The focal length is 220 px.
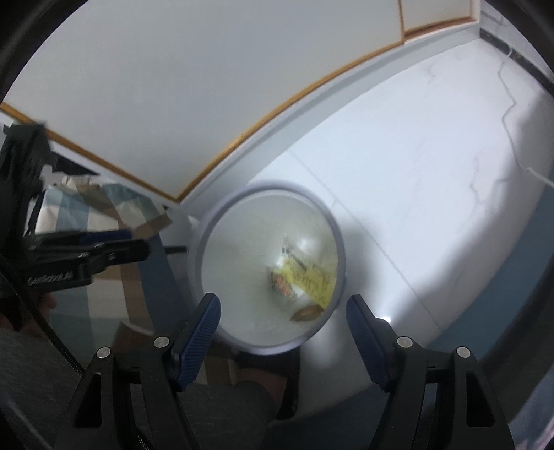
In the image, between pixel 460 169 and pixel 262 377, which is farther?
pixel 460 169

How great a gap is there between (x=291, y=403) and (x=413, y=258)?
37.9cm

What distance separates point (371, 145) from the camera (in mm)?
457

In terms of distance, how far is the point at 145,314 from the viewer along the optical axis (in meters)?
0.26

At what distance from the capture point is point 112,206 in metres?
0.35

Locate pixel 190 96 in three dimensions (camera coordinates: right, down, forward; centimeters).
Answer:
(-15.2, -22.7, 31.5)

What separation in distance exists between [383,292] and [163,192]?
501 mm

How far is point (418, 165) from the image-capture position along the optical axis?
397mm

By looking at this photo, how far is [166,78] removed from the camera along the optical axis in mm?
261

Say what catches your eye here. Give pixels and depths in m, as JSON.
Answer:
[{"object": "small brown wrapper", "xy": [307, 315], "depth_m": 0.378}, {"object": "red-and-white wrapper", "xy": [280, 283], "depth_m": 0.430}, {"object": "white tiled floor", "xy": [421, 178], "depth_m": 0.388}, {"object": "round grey-rimmed trash bin", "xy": [211, 221], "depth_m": 0.282}]

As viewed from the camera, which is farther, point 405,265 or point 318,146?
point 318,146

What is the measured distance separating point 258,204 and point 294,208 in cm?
4.8

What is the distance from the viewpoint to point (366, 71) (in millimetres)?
439

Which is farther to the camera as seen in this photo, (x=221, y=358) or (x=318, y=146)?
(x=318, y=146)

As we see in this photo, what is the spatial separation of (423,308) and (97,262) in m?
0.47

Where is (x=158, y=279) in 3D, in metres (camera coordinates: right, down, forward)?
(-0.224, 0.099, 0.360)

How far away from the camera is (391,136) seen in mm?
442

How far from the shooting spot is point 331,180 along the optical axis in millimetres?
471
